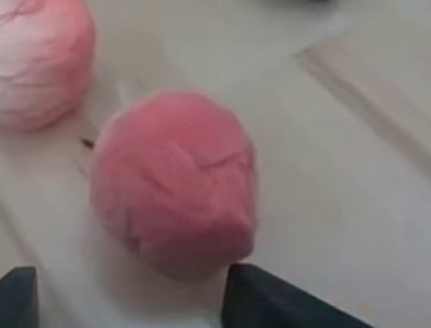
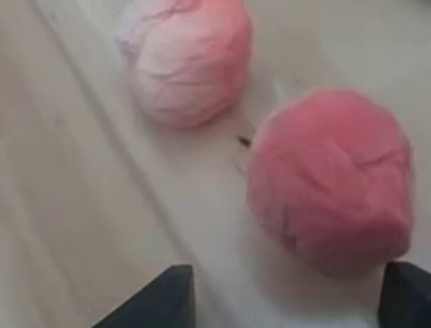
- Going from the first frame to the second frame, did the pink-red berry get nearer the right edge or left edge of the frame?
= right edge
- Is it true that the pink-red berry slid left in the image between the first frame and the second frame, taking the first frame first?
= no
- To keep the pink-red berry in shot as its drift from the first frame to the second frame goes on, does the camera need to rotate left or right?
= right
